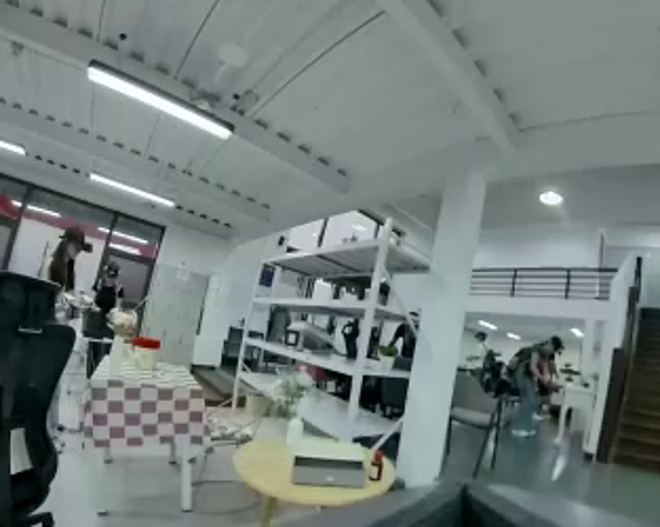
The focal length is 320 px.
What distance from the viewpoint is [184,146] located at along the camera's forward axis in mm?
3766

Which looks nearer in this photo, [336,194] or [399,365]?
[399,365]

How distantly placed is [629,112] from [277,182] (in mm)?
3708

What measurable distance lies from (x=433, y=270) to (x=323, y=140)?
5.455ft

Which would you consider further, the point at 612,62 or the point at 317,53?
the point at 317,53

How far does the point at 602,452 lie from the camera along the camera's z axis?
202.3 cm

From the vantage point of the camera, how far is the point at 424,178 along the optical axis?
2.711 m

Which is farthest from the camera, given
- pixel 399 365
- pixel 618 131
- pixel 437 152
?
pixel 437 152

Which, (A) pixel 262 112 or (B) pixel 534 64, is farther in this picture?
(A) pixel 262 112

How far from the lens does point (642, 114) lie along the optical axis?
1342 mm

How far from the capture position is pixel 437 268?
2191 mm

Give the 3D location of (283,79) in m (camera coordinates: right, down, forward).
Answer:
(-0.405, -1.355, 2.395)

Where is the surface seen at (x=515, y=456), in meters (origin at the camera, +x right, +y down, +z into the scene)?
(1.690, 1.883, 2.338)

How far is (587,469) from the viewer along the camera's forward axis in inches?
74.38

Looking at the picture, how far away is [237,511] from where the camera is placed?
173.8cm

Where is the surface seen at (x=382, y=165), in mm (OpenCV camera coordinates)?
(477, -974, 3159)

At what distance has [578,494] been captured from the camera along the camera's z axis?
4.736 feet

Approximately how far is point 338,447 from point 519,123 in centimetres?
232.2

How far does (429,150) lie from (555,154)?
112.9 cm

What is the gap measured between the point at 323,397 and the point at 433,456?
1.234 m

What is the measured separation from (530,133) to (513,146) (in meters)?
0.178

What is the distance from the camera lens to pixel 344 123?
2.723 metres

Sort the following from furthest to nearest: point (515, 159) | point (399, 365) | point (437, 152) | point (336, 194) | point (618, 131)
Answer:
point (336, 194) > point (437, 152) > point (399, 365) > point (515, 159) > point (618, 131)
